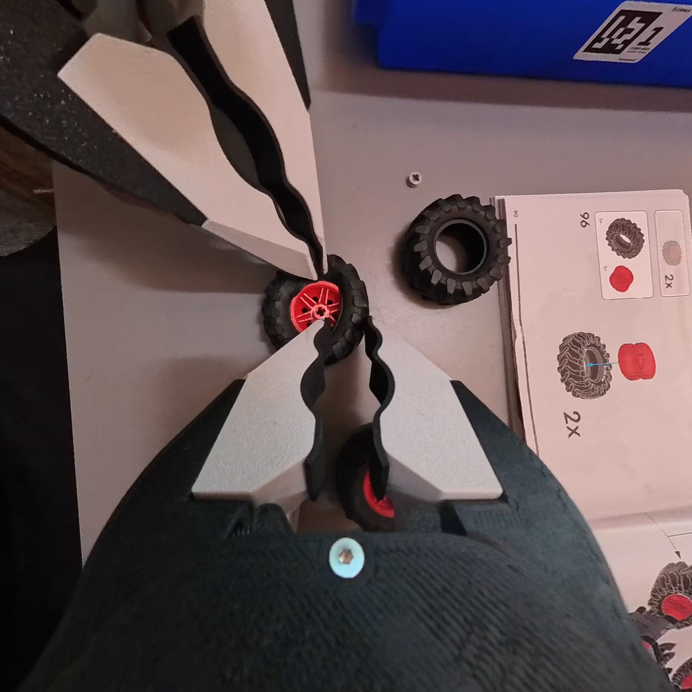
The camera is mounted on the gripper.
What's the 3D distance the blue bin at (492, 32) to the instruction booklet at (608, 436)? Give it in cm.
roughly 23.0 cm
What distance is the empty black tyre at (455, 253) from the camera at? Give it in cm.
It's 18.0 cm away.
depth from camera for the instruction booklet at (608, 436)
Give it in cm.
Looks like 17.6 cm.
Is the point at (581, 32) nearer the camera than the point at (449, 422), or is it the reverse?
Going with the point at (449, 422).
